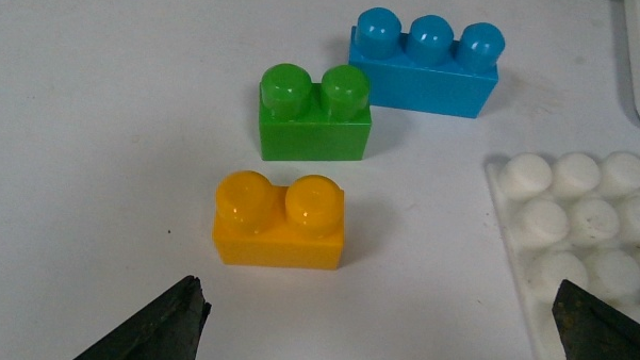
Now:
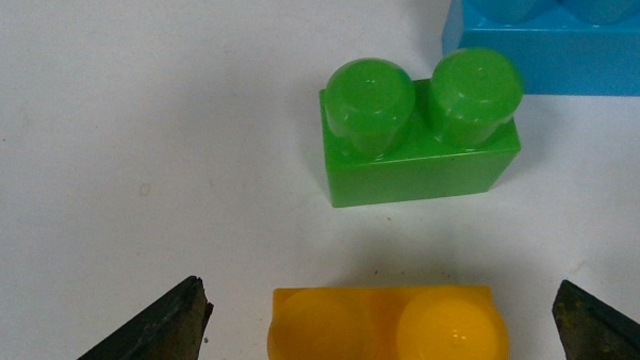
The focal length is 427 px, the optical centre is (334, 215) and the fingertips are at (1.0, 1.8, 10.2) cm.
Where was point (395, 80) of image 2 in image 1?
[301, 76]
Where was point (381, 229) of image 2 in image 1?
[292, 174]
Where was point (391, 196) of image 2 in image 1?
[299, 155]
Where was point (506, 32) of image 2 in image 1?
[374, 64]
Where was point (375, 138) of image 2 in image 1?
[288, 107]
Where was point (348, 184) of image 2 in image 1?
[272, 139]
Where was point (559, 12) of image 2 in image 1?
[403, 57]
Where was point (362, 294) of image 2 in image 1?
[271, 183]
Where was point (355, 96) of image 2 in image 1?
[278, 80]
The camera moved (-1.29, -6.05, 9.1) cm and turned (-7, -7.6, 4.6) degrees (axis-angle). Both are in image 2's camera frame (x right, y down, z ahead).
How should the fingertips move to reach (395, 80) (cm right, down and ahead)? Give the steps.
Same point in image 1: (301, 76)
Lens distortion: small
With the camera's turn undone = (301, 76) rotated by (7, 7.6, -4.6) degrees = (344, 17)
Parallax in y = 17 − 80 = -63 px
Pixels from centre = 17 − 215 = -198 px
Depth = (focal length × move down − pixels from centre × move ahead) ÷ parallax = (427 × (-6.05) − (-198) × 9.1) ÷ (-63) = (-2583.35 − (-1801.8)) ÷ (-63) = -781.55 ÷ (-63) = 12.4 cm
Right of the camera = (x − centre x) × depth ÷ focal length = (395 − 334) × 12.4 ÷ 427 = 1.8 cm
Down from the camera = (y − centre y) × depth ÷ focal length = (80 − 215) × 12.4 ÷ 427 = -3.9 cm
From the fingertips = (right, down, depth) − fingertips = (1.8, -3.9, 12.4) − (1.0, 1.8, 10.2) = (0.8, -5.7, 2.2) cm
Between the fingers? no
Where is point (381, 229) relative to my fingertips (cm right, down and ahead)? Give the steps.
Same point in image 1: (292, 174)
Lens distortion: small
With the camera's turn undone = (292, 174) rotated by (7, 7.6, -4.6) degrees = (343, 122)
Parallax in y = 122 − 229 = -107 px
Pixels from centre = 122 − 215 = -93 px
Depth = (focal length × move down − pixels from centre × move ahead) ÷ parallax = (427 × (-6.05) − (-93) × 9.1) ÷ (-107) = (-2583.35 − (-846.3)) ÷ (-107) = -1737.05 ÷ (-107) = 16.2 cm
Right of the camera = (x − centre x) × depth ÷ focal length = (381 − 334) × 16.2 ÷ 427 = 1.8 cm
Down from the camera = (y − centre y) × depth ÷ focal length = (229 − 215) × 16.2 ÷ 427 = 0.5 cm
From the fingertips = (right, down, depth) − fingertips = (1.8, 0.5, 16.2) − (1.0, 1.8, 10.2) = (0.8, -1.3, 6.0) cm
Between the fingers? no
